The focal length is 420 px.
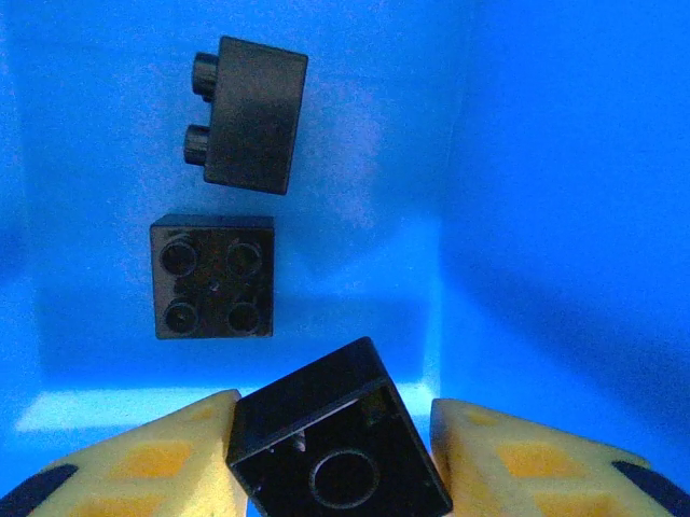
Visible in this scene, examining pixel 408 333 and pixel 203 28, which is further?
pixel 408 333

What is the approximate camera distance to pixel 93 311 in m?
0.133

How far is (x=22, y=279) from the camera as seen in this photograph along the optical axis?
12.6cm

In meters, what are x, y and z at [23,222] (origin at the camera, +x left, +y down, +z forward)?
(0.092, -0.011, 0.122)

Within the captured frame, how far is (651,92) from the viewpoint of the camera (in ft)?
0.251

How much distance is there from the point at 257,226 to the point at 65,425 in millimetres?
97

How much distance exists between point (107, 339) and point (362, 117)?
10.8cm

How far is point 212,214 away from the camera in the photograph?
5.13 inches

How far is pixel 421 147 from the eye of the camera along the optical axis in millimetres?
135

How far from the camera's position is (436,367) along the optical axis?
155 millimetres

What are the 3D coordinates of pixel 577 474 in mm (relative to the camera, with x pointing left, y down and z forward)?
(-34, 31, 60)

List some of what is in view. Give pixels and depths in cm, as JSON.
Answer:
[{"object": "black brick", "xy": [340, 442], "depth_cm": 7.3}]

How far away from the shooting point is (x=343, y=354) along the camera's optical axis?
0.084 m

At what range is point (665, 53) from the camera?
0.242 feet

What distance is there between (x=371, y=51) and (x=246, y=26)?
37mm

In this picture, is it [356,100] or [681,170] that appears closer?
[681,170]

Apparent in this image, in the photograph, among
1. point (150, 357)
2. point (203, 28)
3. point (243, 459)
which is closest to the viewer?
point (243, 459)

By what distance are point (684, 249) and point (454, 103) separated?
8.3 cm
